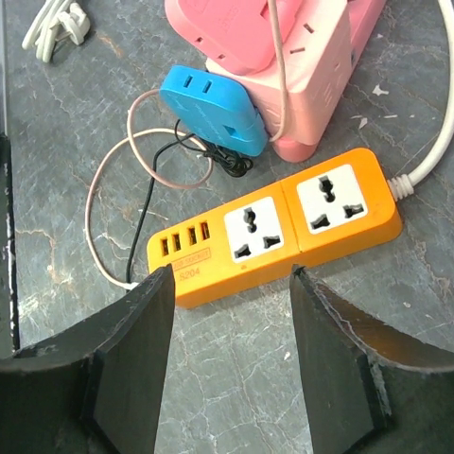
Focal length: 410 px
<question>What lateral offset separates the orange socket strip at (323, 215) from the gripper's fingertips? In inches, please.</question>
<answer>Approximately 2.0 inches to the right.</answer>
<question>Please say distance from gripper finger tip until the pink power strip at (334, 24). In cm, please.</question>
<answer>It measures 13.8 centimetres.</answer>
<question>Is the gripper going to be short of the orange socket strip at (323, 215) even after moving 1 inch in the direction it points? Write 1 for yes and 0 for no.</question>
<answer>1</answer>
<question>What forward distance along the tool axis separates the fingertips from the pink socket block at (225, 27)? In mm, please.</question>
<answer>105 millimetres in the pointing direction.</answer>
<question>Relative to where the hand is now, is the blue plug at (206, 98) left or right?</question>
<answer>Left, as far as I can tell.</answer>
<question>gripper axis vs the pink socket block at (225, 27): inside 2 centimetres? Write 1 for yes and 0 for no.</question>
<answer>0</answer>
